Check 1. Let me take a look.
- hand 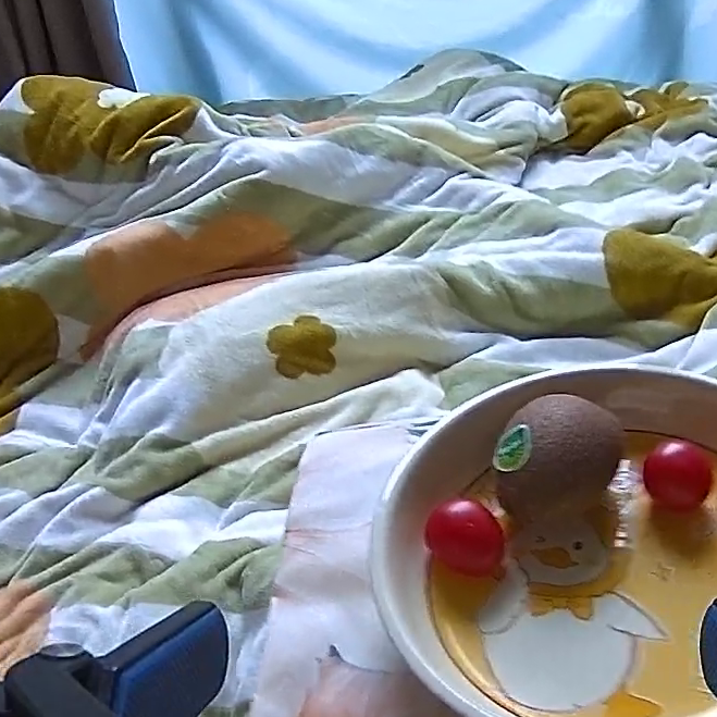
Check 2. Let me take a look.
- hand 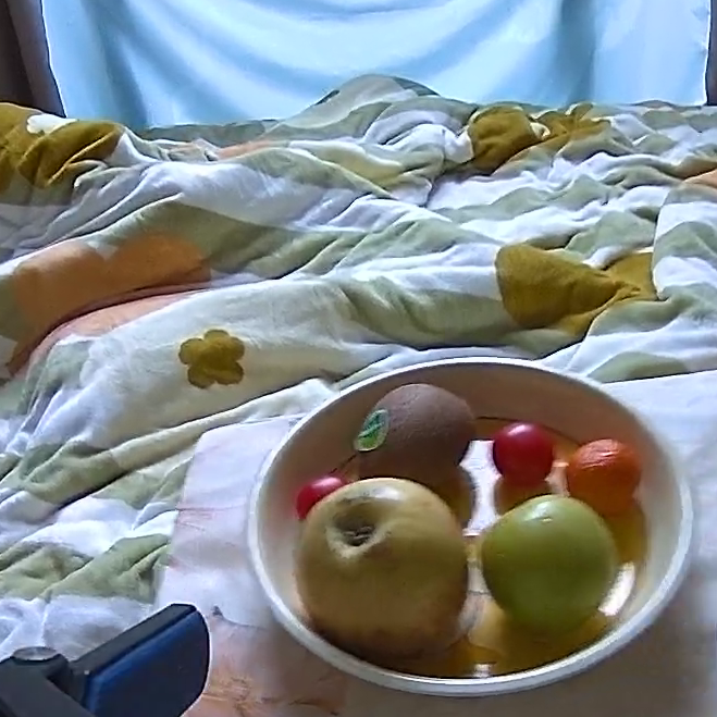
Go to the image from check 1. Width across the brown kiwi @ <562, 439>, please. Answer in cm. roughly 5.6 cm
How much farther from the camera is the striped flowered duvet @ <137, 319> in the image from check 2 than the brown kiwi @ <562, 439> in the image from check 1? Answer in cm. 45.9 cm
